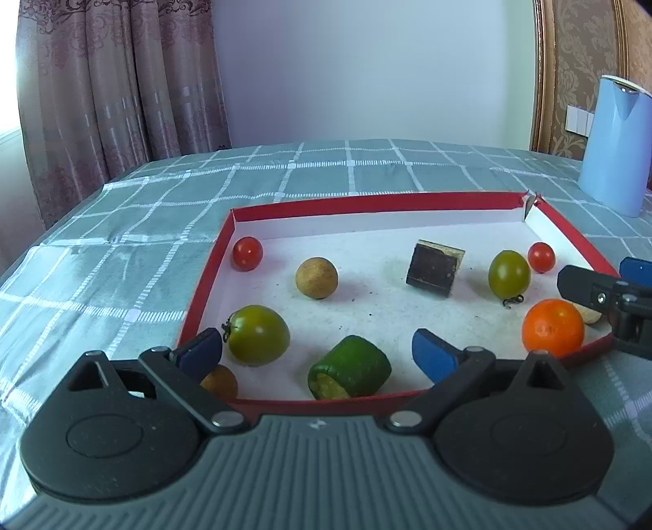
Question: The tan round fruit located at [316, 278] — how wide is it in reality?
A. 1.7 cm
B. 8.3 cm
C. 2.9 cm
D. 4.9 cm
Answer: C.

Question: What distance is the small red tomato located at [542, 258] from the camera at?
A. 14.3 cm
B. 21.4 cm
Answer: B.

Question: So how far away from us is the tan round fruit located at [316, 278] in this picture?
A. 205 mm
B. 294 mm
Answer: A.

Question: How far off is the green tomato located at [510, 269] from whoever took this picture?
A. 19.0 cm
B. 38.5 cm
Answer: A.

